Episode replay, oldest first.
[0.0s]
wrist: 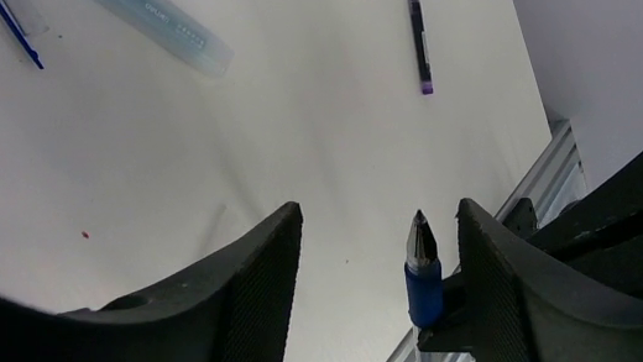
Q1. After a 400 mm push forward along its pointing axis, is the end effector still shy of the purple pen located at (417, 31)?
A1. No

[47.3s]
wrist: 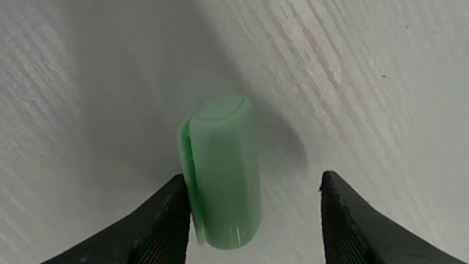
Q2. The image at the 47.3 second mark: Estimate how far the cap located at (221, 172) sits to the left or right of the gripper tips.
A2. Left 8 mm

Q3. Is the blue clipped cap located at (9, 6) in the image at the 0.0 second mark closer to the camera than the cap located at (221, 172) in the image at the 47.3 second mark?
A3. No

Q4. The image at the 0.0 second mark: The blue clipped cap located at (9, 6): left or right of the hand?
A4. Left

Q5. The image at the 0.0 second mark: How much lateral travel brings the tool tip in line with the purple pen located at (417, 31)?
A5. Right 36 mm

